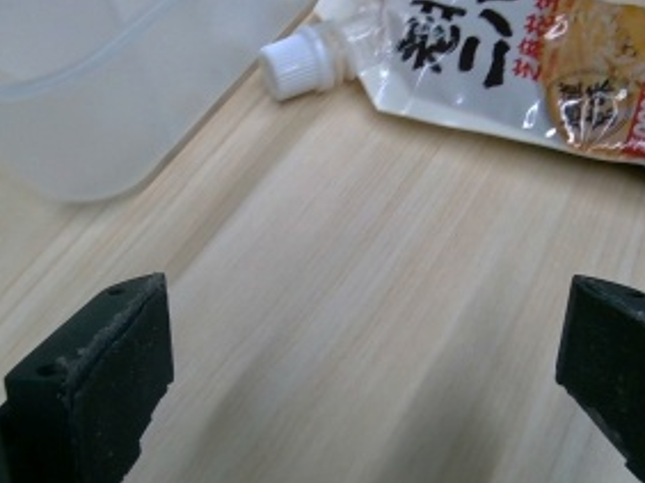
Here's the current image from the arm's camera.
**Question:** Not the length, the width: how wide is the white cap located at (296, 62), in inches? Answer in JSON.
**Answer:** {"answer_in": 0.9}

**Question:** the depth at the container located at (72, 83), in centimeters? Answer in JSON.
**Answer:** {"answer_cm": 12.7}

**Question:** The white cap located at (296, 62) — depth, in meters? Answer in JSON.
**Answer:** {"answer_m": 0.155}

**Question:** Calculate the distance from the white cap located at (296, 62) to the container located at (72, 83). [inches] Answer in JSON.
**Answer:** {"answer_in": 2.6}

